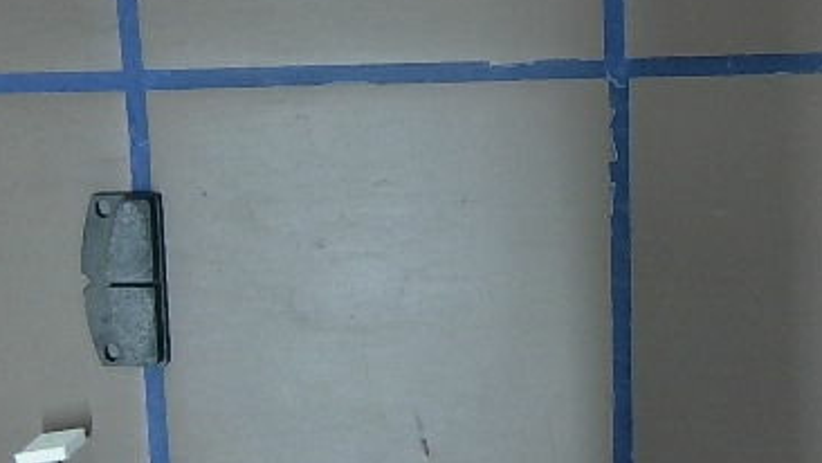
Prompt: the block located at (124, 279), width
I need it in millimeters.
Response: approximately 42 mm

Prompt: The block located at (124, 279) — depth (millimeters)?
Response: approximately 523 mm

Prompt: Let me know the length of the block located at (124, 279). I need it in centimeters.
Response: approximately 8.8 cm

